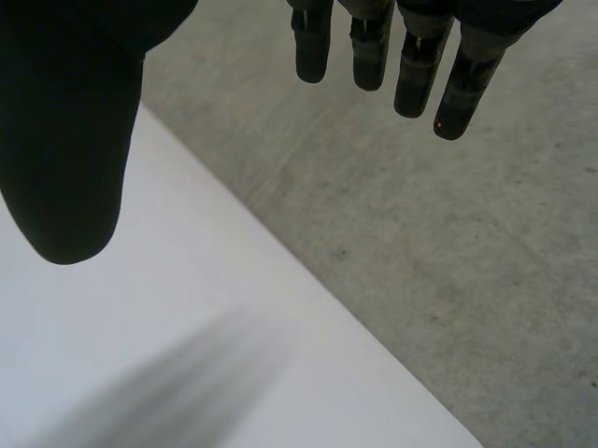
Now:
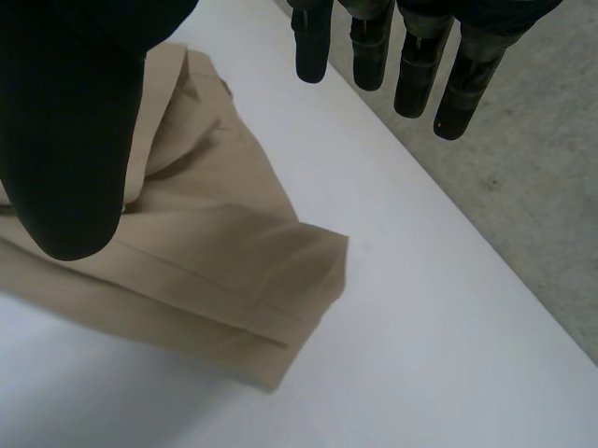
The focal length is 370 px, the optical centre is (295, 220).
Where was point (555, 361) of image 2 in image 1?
[410, 417]
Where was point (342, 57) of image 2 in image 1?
[197, 142]
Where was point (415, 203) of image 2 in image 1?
[270, 282]
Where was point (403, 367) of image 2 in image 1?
out of view
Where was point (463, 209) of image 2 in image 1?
[321, 279]
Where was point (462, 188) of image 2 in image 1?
[317, 259]
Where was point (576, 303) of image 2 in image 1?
[423, 355]
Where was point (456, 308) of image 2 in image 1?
[311, 388]
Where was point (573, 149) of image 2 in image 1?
[398, 220]
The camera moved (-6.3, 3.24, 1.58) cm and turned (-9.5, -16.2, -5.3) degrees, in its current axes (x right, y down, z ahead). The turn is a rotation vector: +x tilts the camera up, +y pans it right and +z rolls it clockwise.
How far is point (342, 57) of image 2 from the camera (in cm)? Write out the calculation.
In image 1: (197, 142)
Lens distortion: small
With the camera's turn undone = (197, 142) rotated by (9.5, 16.2, 5.3) degrees = (312, 74)
Parallax in x = 312 - 342 = -30 px
Pixels from centre = 312 - 295 = 17 px
Depth = (focal length * move right - pixels from centre * move ahead) / parallax = (370 * (-6.3) - 17 * 1.58) / (-30) = (-2331 - 26.86) / (-30) = -2357.86 / (-30) = 78.6 cm
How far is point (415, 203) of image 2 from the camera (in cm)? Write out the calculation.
In image 1: (270, 282)
Lens distortion: small
With the camera's turn undone = (270, 282) rotated by (9.5, 16.2, 5.3) degrees = (373, 223)
Parallax in x = 373 - 415 = -42 px
Pixels from centre = 373 - 295 = 78 px
Depth = (focal length * move right - pixels from centre * move ahead) / parallax = (370 * (-6.3) - 78 * 1.58) / (-42) = (-2331 - 123.24) / (-42) = -2454.24 / (-42) = 58.4 cm
